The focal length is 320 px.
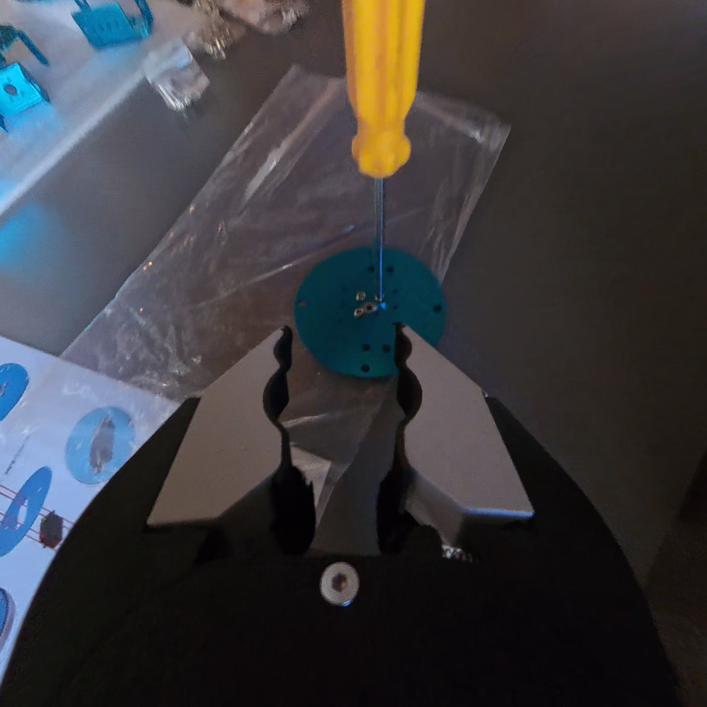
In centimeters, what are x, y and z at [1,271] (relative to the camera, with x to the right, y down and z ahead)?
(-24.3, -5.6, 21.9)

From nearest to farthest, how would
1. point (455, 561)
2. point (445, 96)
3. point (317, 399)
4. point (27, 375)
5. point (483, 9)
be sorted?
1. point (455, 561)
2. point (317, 399)
3. point (27, 375)
4. point (445, 96)
5. point (483, 9)

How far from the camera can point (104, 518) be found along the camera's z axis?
0.199 feet

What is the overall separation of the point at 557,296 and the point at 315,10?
305 mm

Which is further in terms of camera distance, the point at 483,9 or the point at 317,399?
the point at 483,9

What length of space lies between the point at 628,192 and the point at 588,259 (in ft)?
0.163

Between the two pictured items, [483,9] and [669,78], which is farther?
[483,9]

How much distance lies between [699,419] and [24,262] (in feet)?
1.294

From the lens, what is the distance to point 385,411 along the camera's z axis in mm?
160

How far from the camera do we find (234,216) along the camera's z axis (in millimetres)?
211

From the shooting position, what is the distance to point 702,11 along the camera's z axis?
0.219m

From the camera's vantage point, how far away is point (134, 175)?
23.4cm

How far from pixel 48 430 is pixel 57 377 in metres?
0.031

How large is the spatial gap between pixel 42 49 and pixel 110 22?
90 mm

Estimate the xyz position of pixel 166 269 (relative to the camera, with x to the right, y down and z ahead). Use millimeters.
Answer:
(-118, -53, 203)

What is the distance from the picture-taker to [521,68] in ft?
0.730

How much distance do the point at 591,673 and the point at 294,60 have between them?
1.147 ft

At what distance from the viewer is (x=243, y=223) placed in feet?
0.682

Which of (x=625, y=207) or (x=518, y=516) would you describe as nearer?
(x=518, y=516)

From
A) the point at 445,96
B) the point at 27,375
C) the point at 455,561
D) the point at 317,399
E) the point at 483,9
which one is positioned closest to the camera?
the point at 455,561

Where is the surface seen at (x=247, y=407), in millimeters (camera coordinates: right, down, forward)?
(-29, 15, 88)

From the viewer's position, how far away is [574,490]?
6.8 centimetres

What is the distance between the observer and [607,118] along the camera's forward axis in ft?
0.658
